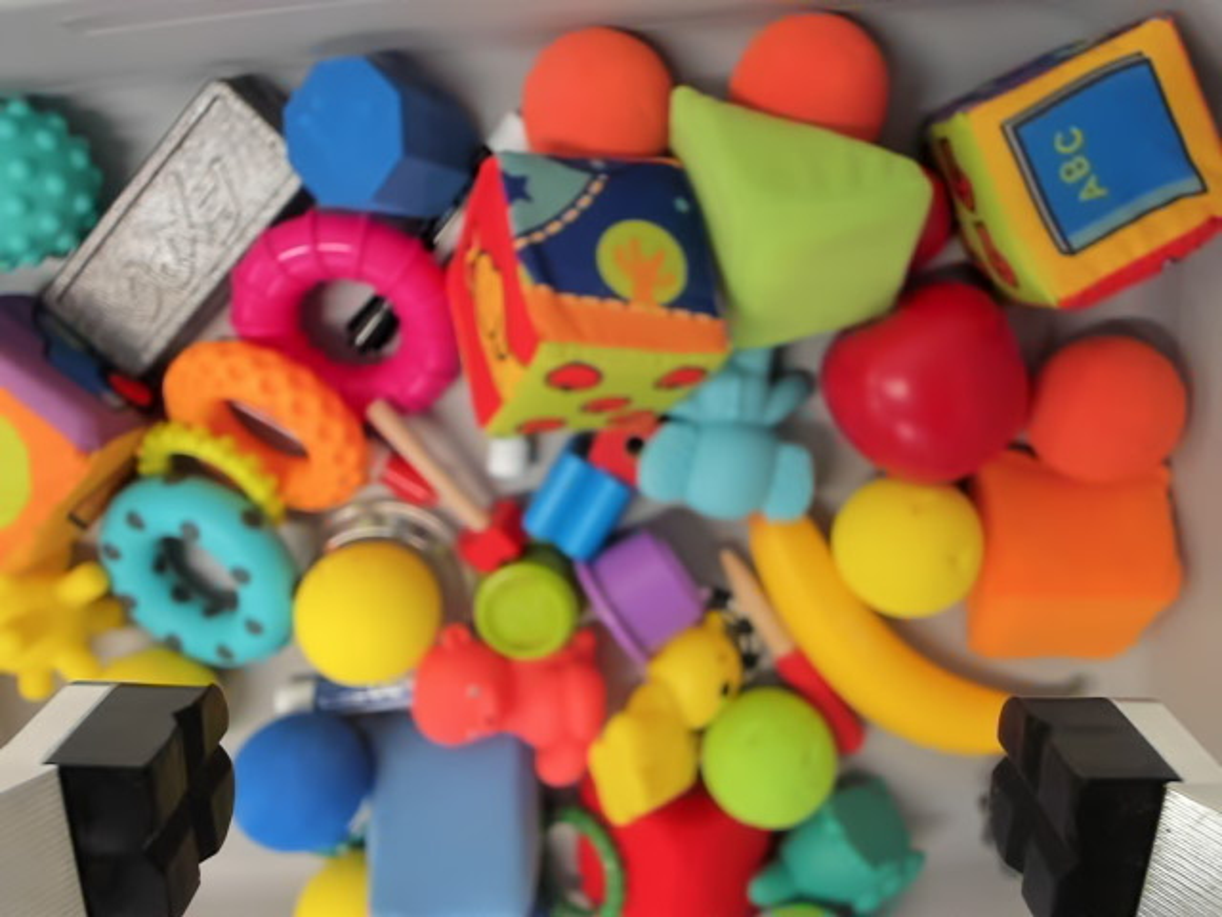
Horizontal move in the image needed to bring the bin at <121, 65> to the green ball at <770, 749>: right.
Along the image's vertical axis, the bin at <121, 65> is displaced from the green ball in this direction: up.
